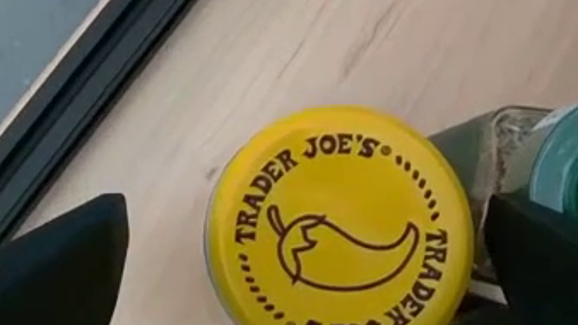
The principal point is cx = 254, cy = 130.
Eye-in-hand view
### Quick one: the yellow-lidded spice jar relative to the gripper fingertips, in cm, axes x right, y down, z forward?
(0.4, -0.1, -1.7)

